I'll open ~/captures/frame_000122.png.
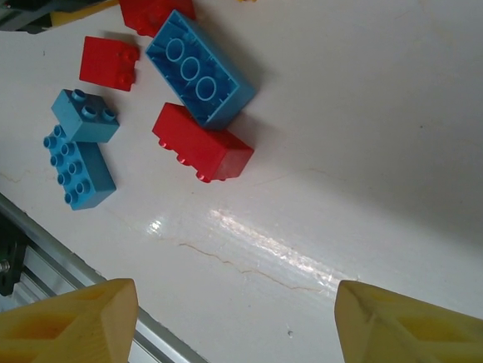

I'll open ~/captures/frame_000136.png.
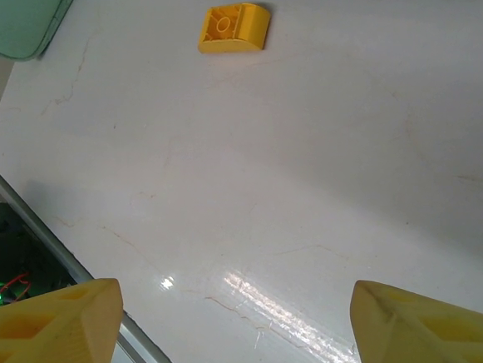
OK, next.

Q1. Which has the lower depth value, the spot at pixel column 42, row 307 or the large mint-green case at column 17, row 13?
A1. The spot at pixel column 42, row 307.

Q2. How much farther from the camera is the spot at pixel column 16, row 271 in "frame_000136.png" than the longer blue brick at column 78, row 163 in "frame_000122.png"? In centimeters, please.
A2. 14.2cm.

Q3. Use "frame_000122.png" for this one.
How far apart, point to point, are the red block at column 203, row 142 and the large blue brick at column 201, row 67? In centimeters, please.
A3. 4.3cm.

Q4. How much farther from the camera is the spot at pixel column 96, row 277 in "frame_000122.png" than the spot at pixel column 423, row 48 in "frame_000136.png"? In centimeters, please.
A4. 5.9cm.

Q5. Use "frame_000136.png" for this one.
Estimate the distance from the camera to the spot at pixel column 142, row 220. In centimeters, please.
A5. 30.8cm.

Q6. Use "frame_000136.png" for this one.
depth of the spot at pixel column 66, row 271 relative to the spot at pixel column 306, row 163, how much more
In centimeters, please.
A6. 12.4cm.

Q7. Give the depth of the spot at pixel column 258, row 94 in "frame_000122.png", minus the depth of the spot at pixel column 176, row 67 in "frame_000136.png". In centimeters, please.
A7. -13.1cm.

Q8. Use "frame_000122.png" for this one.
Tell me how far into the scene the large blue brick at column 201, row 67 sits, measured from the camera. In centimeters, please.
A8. 17.6cm.

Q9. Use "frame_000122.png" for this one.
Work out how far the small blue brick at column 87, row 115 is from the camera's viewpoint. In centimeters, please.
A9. 21.5cm.

